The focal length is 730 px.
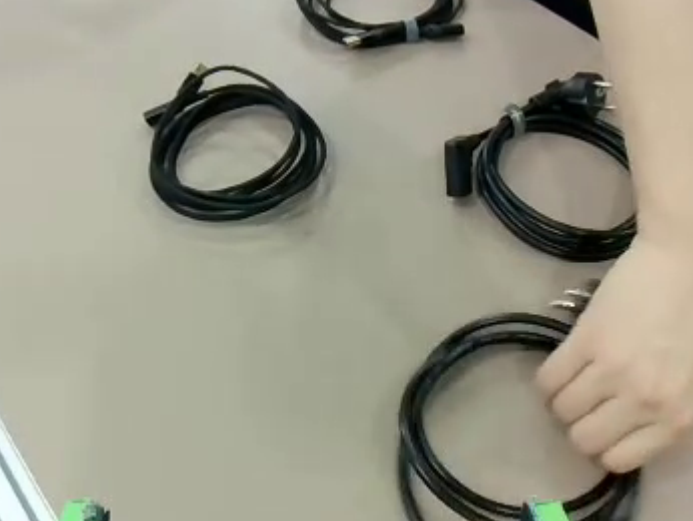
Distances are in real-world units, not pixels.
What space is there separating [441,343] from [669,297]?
145 mm

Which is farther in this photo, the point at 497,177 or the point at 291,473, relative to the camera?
the point at 497,177

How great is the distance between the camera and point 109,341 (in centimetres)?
46.9

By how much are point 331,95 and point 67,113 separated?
23.7 cm

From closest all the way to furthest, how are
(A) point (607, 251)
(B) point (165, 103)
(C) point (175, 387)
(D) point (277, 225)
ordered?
1. (C) point (175, 387)
2. (A) point (607, 251)
3. (D) point (277, 225)
4. (B) point (165, 103)

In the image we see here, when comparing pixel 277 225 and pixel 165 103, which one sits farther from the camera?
pixel 165 103

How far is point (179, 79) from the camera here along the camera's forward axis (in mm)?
625

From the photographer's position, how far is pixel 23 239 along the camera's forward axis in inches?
20.72

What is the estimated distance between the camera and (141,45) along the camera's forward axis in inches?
25.93

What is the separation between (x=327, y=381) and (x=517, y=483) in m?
0.133

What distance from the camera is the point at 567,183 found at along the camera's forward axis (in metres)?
0.534

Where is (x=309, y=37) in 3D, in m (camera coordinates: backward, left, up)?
(-0.649, 0.032, 0.208)

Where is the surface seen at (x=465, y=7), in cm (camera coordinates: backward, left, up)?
(-66.9, -11.7, 24.7)

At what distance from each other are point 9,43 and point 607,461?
0.682 metres

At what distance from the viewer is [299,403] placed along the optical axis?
0.438m

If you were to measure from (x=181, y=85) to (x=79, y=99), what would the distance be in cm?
9.7

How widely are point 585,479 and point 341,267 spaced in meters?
0.214

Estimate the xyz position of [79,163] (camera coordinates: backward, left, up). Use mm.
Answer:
(-571, 221, 84)

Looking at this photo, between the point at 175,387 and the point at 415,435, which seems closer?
the point at 415,435

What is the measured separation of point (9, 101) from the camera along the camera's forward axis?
62.7cm

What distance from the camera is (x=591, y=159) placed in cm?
54.7

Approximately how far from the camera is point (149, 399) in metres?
0.443

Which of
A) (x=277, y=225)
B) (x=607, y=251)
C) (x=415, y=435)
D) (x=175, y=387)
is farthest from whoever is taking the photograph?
(x=277, y=225)
